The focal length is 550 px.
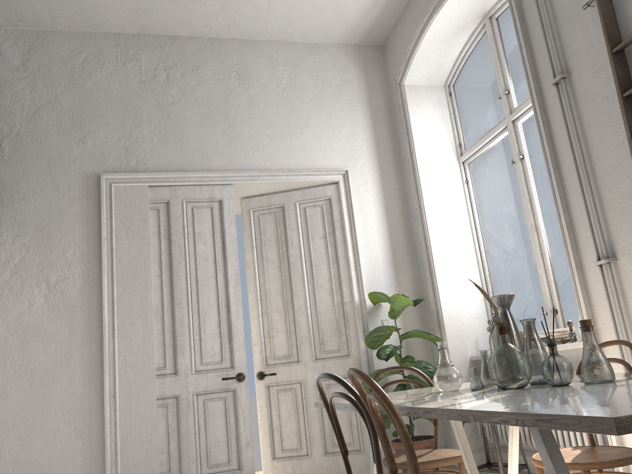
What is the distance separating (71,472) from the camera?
436 centimetres

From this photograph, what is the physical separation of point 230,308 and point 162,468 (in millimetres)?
1449

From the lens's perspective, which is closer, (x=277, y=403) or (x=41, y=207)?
(x=41, y=207)

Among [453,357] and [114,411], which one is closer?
[114,411]

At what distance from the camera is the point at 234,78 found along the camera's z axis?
5.62 m

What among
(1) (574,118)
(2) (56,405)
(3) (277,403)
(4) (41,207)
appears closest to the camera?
(1) (574,118)

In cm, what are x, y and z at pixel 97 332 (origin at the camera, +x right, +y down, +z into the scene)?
(-187, 78, 468)

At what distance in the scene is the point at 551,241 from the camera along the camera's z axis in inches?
170

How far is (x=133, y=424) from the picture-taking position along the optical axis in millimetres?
4560

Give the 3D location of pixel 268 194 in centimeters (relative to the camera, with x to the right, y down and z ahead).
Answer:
(-50, -49, 572)

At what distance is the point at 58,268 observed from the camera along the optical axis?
4.74 metres

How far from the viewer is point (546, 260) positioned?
14.3ft

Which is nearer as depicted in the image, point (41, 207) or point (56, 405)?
point (56, 405)

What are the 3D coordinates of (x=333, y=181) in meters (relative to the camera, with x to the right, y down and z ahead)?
(0.18, -0.62, 5.58)

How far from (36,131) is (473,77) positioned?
414 cm

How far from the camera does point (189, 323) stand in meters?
4.90

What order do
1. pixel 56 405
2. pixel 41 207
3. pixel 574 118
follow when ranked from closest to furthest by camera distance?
pixel 574 118, pixel 56 405, pixel 41 207

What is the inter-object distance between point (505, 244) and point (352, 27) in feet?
9.13

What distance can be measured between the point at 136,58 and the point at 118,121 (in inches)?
28.1

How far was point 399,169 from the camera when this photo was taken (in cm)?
580

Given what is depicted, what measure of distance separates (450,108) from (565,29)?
2.33 meters

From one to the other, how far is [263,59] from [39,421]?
3994 millimetres

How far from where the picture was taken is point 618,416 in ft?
3.04
